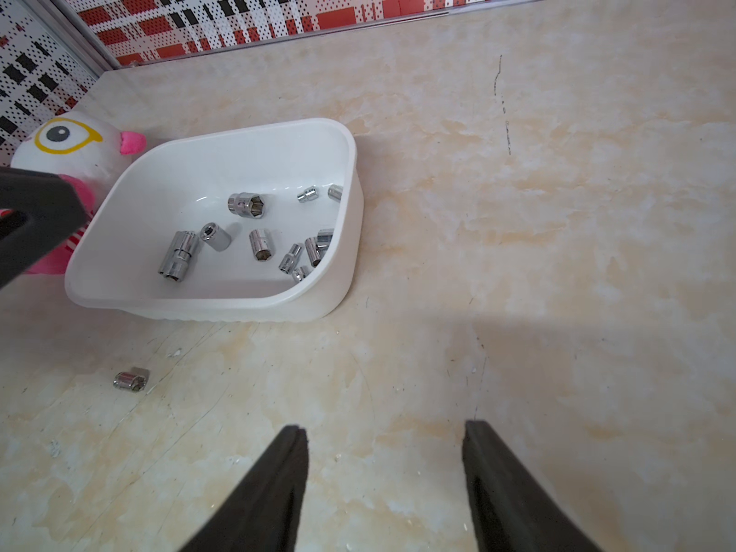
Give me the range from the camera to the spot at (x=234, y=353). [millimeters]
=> 271
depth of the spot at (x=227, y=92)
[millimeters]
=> 478
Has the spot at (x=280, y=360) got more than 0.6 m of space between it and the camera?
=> No
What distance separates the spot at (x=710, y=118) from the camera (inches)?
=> 9.7
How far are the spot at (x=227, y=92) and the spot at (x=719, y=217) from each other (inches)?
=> 22.9
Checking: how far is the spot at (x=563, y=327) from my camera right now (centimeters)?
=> 20.9
